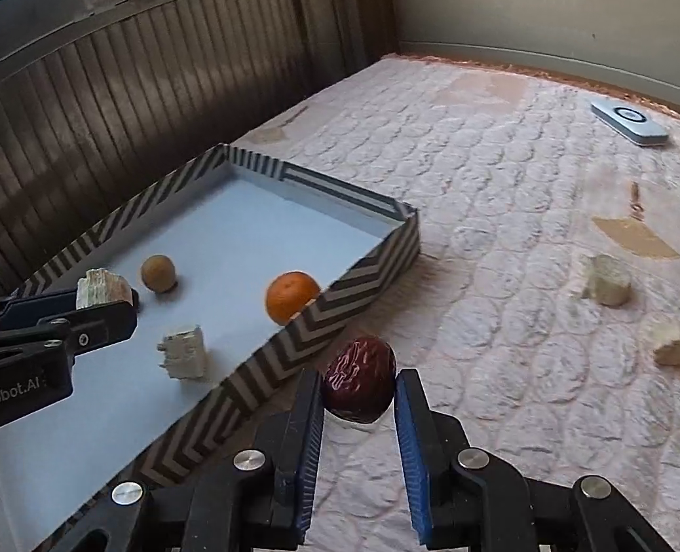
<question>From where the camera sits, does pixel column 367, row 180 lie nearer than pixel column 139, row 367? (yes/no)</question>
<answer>No</answer>
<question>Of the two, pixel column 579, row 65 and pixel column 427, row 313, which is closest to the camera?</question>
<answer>Pixel column 427, row 313</answer>
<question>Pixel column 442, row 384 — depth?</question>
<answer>~0.191 m</answer>
